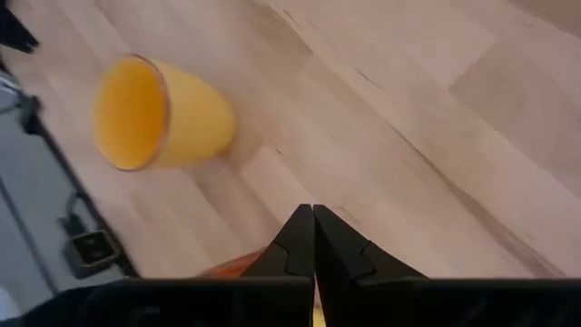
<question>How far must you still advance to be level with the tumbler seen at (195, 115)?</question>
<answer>About 13.4 cm.</answer>
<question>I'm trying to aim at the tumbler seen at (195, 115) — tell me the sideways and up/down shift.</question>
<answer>8.5 cm to the left, 1.1 cm up.</answer>
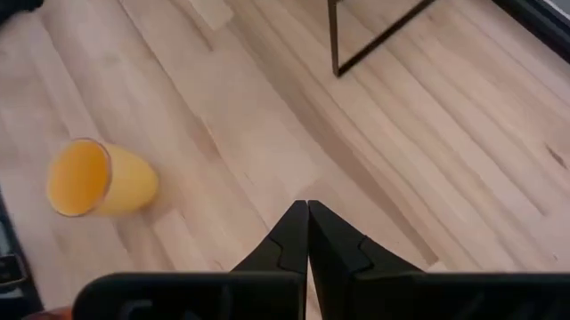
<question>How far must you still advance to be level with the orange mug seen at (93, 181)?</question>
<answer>About 22.0 cm.</answer>
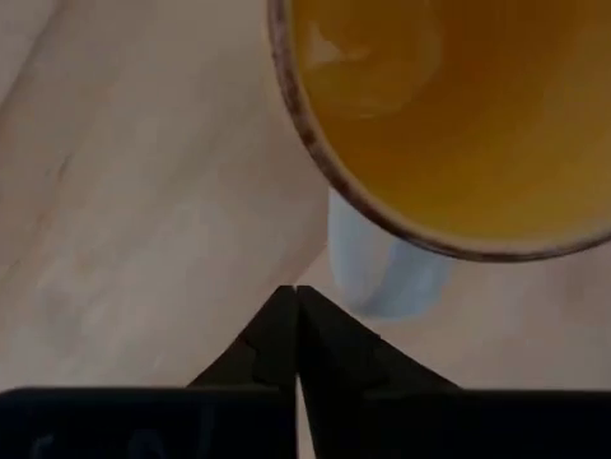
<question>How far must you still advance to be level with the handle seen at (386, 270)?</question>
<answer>About 6.9 cm.</answer>
